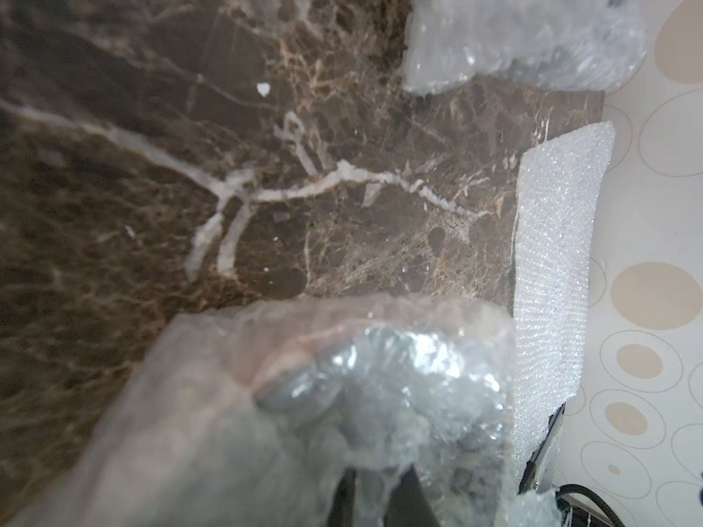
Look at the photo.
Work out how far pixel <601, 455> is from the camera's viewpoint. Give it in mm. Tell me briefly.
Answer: That's 555 millimetres.
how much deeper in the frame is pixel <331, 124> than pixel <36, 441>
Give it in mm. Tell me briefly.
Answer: Estimated 38 millimetres.
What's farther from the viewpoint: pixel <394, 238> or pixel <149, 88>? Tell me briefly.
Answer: Pixel <394, 238> is further.
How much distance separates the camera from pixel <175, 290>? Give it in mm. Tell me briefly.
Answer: Somewhere near 85 millimetres.
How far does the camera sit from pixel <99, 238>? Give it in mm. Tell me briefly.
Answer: 72 millimetres, roughly.
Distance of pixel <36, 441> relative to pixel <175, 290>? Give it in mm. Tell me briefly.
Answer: They're about 42 millimetres apart.
